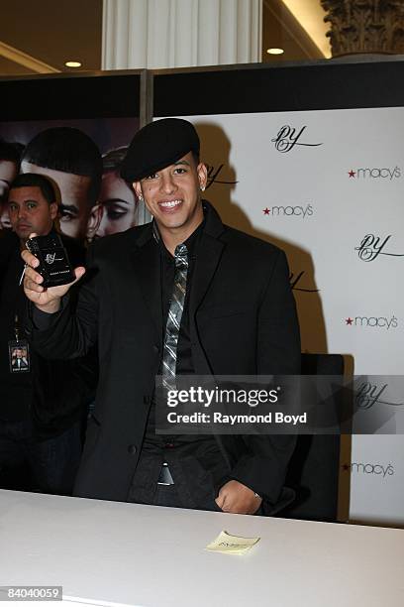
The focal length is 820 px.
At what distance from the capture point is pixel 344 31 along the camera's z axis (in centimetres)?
473

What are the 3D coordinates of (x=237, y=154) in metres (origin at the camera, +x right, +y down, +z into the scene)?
(0.15, -0.64, 3.54)

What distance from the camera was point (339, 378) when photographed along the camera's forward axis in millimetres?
2555

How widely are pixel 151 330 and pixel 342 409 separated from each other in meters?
1.27

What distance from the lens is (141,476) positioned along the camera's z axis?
2.15 meters

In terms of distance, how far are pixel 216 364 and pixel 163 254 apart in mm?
354

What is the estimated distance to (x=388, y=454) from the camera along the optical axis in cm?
337

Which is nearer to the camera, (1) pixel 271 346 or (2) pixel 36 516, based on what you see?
(2) pixel 36 516

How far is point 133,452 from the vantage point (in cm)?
215

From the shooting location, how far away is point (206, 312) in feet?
7.34

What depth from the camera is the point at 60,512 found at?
5.41ft

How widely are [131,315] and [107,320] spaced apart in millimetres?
77

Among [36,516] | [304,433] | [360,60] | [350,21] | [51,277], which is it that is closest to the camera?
[36,516]

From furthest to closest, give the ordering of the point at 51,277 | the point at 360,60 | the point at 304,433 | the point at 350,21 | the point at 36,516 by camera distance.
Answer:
1. the point at 350,21
2. the point at 360,60
3. the point at 304,433
4. the point at 51,277
5. the point at 36,516

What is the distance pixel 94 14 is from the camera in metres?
5.84

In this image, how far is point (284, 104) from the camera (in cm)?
346

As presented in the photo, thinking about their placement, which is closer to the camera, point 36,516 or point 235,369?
point 36,516

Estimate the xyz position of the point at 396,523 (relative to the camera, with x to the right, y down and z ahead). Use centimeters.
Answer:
(79, 90, 336)

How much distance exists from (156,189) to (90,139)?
1.50 metres

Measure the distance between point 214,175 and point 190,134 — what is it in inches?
51.2

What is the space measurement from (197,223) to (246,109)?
4.32 feet

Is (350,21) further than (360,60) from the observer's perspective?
Yes

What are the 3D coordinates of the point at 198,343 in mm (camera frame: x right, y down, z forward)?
(-9, 106, 2176)
